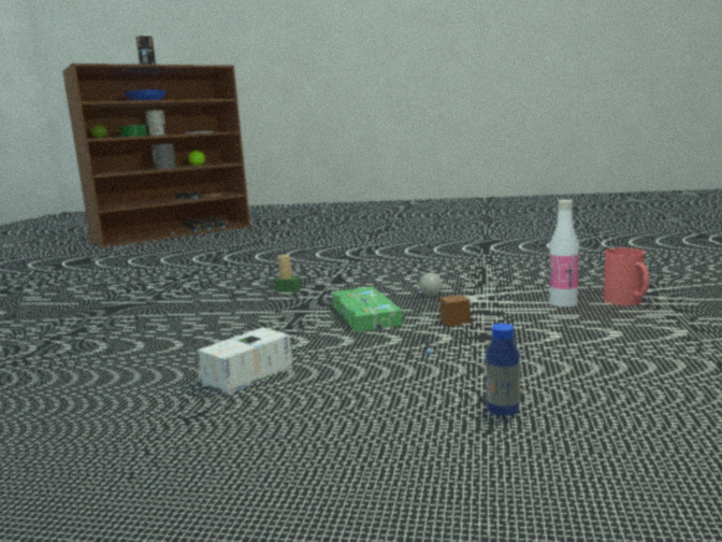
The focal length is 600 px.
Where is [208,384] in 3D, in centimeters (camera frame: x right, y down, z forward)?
(-25.5, 19.0, 100.3)

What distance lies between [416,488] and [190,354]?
0.629 m

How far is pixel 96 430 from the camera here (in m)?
0.874

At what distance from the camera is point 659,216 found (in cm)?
240.8

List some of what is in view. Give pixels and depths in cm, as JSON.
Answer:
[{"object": "box", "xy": [245, 359], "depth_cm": 98.6}, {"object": "block", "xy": [455, 310], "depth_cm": 122.7}, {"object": "mug", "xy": [624, 276], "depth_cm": 128.3}, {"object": "bottle", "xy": [564, 258], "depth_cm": 129.1}]

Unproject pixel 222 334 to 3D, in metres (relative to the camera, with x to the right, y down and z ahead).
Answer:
(-0.293, 0.136, 1.269)

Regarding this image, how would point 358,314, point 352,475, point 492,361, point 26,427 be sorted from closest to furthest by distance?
point 352,475 → point 492,361 → point 26,427 → point 358,314

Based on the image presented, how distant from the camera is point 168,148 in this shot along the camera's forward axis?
2.608 meters

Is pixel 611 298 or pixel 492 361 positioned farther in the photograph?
pixel 611 298

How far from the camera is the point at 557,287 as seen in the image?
4.310 ft

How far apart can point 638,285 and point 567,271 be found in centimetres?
15.5

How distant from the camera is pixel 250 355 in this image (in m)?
0.994

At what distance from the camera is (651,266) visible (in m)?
1.623

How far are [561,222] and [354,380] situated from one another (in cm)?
60.9

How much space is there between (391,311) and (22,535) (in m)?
0.761

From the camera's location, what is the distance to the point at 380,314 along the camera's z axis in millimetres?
1237

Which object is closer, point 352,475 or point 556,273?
point 352,475

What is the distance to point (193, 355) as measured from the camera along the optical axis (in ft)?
3.797
